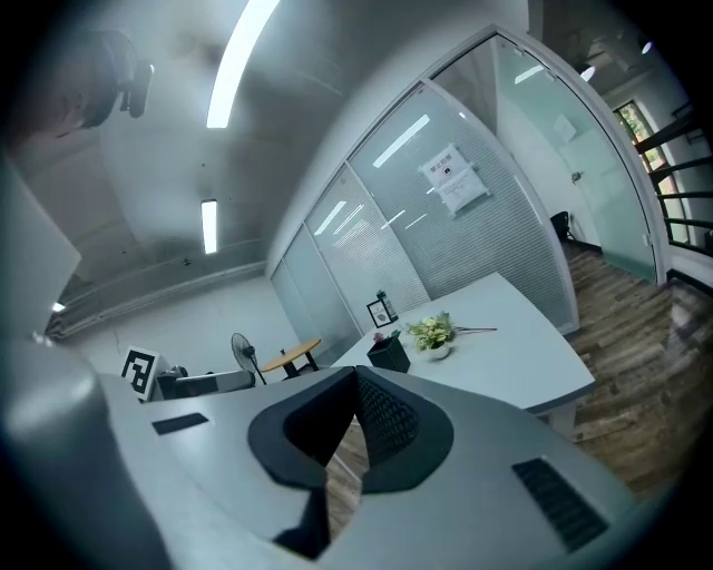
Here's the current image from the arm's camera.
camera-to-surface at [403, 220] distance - 1.43 metres
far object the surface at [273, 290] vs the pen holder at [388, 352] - The surface at [273, 290]
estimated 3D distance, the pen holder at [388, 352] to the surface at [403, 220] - 1.26 metres
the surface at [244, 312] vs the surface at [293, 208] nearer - The surface at [293, 208]
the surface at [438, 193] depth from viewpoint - 1.16 metres
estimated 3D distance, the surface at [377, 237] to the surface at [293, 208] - 1.62 metres
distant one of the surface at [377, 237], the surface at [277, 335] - The surface at [277, 335]
